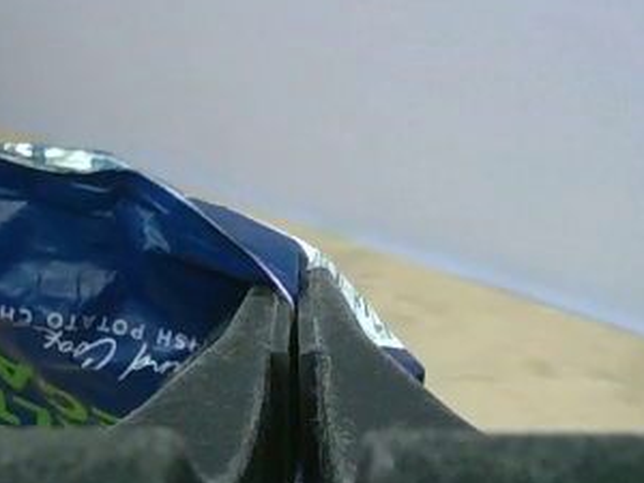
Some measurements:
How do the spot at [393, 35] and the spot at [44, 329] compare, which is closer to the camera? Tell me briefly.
the spot at [44, 329]
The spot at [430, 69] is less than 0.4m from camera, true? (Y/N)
N.
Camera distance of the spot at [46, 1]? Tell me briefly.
Approximately 0.802m.
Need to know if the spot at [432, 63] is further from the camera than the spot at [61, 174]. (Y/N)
Y.
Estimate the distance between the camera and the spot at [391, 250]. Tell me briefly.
0.832m.
